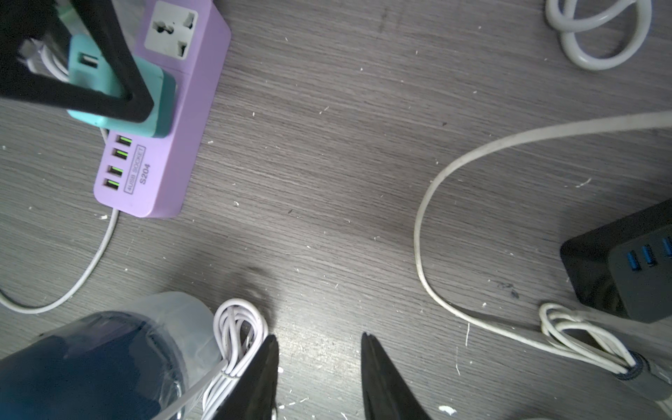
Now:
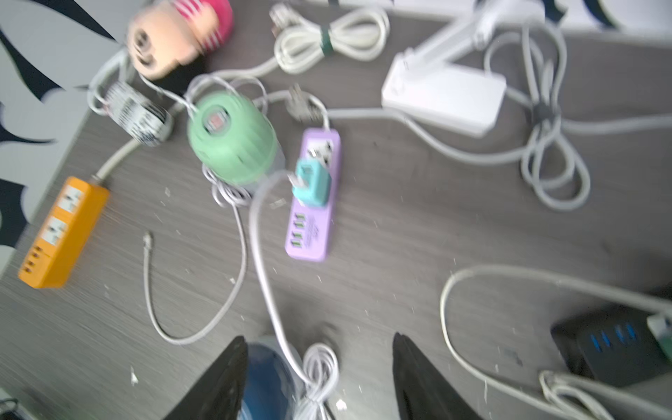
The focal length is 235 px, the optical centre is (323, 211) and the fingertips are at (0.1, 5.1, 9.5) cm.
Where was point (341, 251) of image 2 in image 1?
[268, 160]
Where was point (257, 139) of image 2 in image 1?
out of view
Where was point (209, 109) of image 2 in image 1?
out of view
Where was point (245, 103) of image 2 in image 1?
out of view
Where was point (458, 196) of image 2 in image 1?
[448, 59]
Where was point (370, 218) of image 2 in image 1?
[314, 105]
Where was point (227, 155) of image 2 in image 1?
out of view
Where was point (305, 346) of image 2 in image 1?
[220, 301]
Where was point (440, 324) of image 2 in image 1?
[412, 256]
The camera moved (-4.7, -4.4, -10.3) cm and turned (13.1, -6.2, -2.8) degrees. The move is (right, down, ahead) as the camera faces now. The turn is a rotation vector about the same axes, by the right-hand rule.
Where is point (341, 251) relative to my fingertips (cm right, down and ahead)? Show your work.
Match in image 1: (268, 160)
Lens distortion: small
With the camera's turn undone = (268, 160) rotated by (-13.1, 6.2, 2.8) degrees = (296, 213)
Disparity in x = 296 - 341 = -45 px
Pixels from centre = 296 - 323 = -27 px
Depth = (focal length * move right - pixels from centre * move ahead) / disparity = (235 * (-4.7) - (-27) * (-10.3)) / (-45) = (-1104.5 - 278.1) / (-45) = -1382.6 / (-45) = 30.7 cm
Right of the camera: about 2.2 cm
Down from the camera: about 4.9 cm
From the fingertips = (right, down, depth) - fingertips = (2.2, 4.9, 30.7) - (0.1, 5.1, 9.5) = (2.1, -0.2, 21.2) cm
Between the fingers? no
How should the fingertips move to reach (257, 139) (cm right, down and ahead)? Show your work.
Match in image 1: out of view, so can't triangulate
Depth: about 24.5 cm
Right of the camera: about -6.9 cm
Down from the camera: about -7.1 cm
From the fingertips = (right, down, depth) - fingertips = (-6.9, -7.1, 24.5) - (0.1, 5.1, 9.5) = (-7.0, -12.2, 15.0) cm
Between the fingers? no
